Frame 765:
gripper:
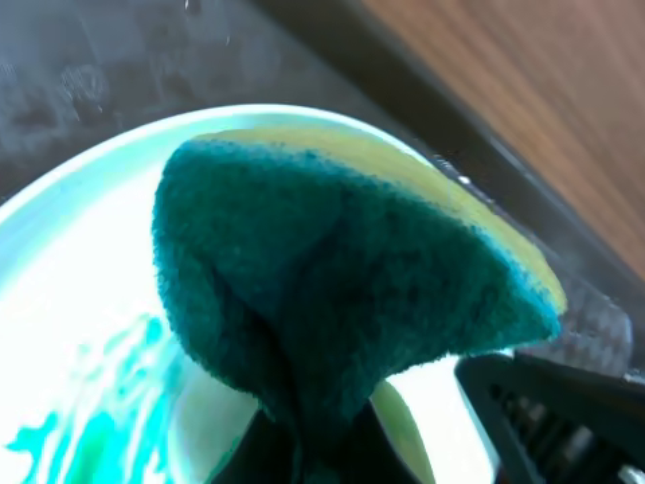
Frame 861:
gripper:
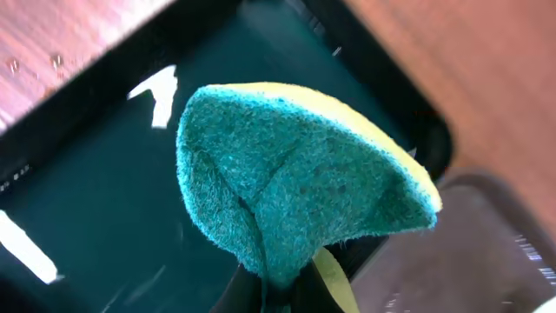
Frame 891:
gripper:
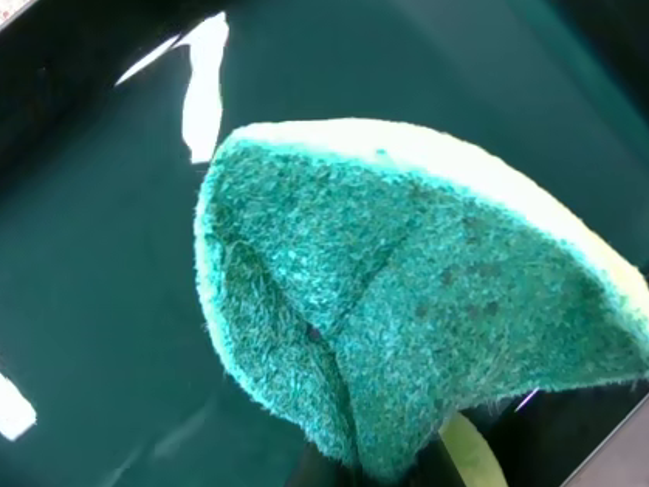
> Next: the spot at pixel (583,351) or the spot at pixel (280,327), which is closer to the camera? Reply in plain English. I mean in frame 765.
The spot at pixel (583,351) and the spot at pixel (280,327) differ in depth, and the closer of them is the spot at pixel (280,327).
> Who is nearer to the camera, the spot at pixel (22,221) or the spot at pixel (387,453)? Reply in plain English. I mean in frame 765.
In the depth comparison of the spot at pixel (22,221) and the spot at pixel (387,453), the closer one is the spot at pixel (387,453).
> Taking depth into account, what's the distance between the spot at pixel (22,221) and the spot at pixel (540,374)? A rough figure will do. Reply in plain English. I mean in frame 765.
The vector from the spot at pixel (22,221) to the spot at pixel (540,374) has a length of 6 inches.
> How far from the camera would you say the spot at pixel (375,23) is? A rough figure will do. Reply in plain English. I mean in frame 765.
From where the picture was taken, the spot at pixel (375,23) is about 5 inches away.
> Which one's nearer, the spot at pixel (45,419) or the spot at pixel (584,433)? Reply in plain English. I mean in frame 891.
Of the spot at pixel (45,419) and the spot at pixel (584,433), the camera is closer to the spot at pixel (584,433).
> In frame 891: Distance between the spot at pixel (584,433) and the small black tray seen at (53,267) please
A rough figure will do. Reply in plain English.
Measured point to point, the spot at pixel (584,433) and the small black tray seen at (53,267) are 7 inches apart.
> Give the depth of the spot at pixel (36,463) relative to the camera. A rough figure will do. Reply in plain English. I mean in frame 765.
Relative to the camera, the spot at pixel (36,463) sits at a depth of 4 inches.
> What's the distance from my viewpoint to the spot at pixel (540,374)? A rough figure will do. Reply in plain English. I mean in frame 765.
Relative to the camera, the spot at pixel (540,374) sits at a depth of 6 inches.
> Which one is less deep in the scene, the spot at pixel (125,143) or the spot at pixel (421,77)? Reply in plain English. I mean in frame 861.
Between the spot at pixel (421,77) and the spot at pixel (125,143), the nearer to the camera turns out to be the spot at pixel (125,143).
